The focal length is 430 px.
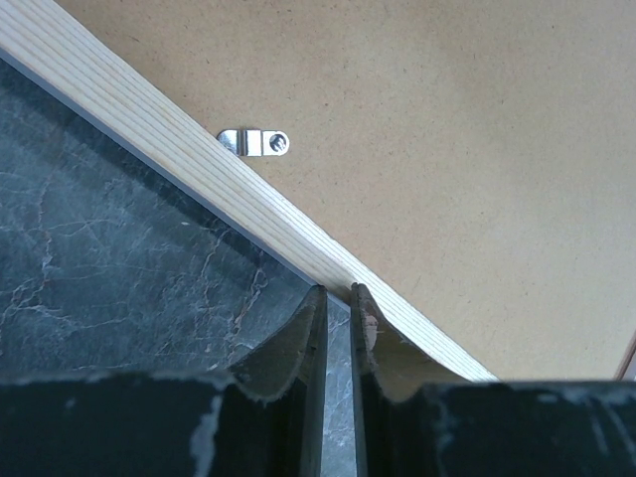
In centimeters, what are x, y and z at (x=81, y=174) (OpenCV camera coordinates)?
(-6.4, -1.7, 12.0)

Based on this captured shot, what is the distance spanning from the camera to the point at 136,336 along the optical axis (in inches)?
5.32

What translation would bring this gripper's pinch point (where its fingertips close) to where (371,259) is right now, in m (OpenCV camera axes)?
(0.014, -0.011, 0.015)

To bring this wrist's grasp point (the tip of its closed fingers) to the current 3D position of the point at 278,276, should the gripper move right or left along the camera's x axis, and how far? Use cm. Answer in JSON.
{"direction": "left", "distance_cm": 2.1}

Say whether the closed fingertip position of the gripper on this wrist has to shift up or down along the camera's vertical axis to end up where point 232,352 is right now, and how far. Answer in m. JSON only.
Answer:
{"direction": "down", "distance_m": 0.021}

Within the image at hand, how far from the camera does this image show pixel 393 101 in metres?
0.156

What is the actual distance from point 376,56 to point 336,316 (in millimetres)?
98

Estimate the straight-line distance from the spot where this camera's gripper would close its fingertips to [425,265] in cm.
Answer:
5.0

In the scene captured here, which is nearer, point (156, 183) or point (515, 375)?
point (156, 183)

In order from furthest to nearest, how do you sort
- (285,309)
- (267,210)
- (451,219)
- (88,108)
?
(451,219) > (285,309) > (267,210) > (88,108)

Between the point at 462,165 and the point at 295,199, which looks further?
the point at 462,165

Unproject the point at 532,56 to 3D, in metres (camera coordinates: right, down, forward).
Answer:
(0.098, -0.083, 0.190)

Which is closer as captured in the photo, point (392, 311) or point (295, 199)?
point (295, 199)

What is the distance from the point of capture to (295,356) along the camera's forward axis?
8.5 centimetres

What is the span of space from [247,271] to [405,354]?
0.079 metres

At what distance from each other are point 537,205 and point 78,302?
0.667 feet

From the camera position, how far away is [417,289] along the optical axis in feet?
0.590

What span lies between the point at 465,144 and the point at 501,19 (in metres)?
0.055

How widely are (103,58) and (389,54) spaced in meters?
0.093

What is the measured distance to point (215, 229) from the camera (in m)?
0.142

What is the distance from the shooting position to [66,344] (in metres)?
0.126

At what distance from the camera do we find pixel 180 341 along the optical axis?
0.142 m

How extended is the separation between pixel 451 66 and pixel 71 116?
13.3cm

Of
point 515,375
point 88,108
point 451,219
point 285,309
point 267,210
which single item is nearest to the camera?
point 88,108

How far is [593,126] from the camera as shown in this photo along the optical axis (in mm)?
228

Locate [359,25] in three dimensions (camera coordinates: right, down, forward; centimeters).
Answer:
(1.4, -7.1, 14.3)

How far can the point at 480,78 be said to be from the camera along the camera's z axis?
0.577 ft
